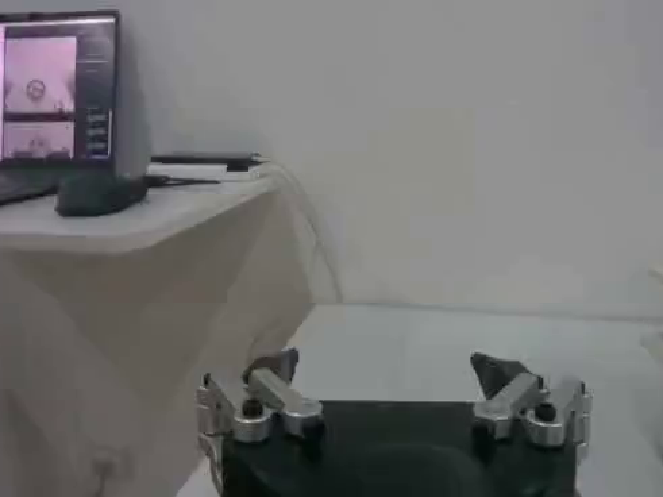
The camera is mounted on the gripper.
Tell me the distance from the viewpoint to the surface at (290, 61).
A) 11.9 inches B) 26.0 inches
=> B
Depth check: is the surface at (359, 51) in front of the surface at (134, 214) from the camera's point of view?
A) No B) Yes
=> A
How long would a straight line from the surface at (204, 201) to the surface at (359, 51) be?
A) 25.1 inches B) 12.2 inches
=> B
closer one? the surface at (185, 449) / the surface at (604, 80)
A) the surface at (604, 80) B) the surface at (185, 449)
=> A
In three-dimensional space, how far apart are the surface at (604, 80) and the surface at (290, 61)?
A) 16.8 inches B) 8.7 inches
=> A
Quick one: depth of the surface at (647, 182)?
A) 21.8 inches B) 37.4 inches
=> A
